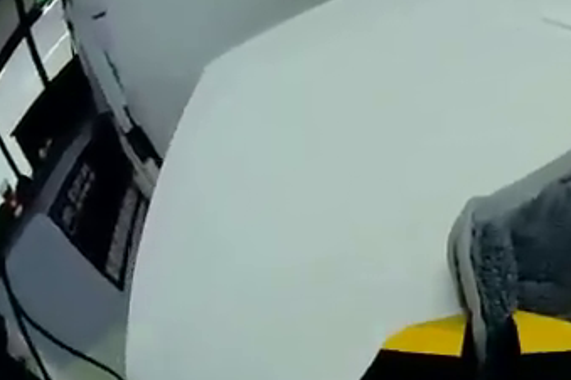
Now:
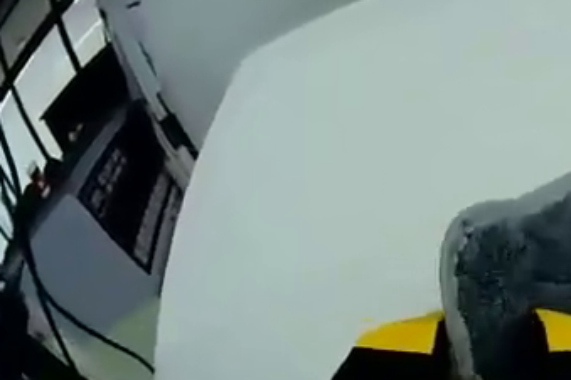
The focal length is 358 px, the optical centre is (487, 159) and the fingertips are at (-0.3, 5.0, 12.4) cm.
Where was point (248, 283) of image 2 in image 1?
[217, 290]
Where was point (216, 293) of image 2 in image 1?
[187, 301]
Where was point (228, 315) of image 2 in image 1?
[201, 324]
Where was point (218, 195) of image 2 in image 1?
[186, 202]
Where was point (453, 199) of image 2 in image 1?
[431, 200]
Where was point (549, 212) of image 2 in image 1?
[527, 209]
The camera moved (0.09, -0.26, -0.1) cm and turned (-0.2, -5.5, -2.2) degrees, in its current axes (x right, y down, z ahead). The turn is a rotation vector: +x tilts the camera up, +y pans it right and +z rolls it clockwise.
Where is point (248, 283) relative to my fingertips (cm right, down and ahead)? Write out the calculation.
Same point in image 1: (217, 290)
Lens distortion: too large to triangulate
Depth ~ 16.3 cm
Right of the camera ~ -13.8 cm
Down from the camera ~ 7.1 cm
Offset = (right, down, depth) - fingertips = (-13.8, 7.1, 16.3) - (-0.3, 5.0, 12.4) = (-13.5, 2.1, 3.9) cm
Would closing now pinch that exact spot? no
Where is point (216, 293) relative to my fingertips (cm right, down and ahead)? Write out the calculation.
Same point in image 1: (187, 301)
Lens distortion: too large to triangulate
Depth ~ 15.9 cm
Right of the camera ~ -16.4 cm
Down from the camera ~ 8.1 cm
Offset = (right, down, depth) - fingertips = (-16.4, 8.1, 15.9) - (-0.3, 5.0, 12.4) = (-16.1, 3.1, 3.5) cm
Would closing now pinch that exact spot? no
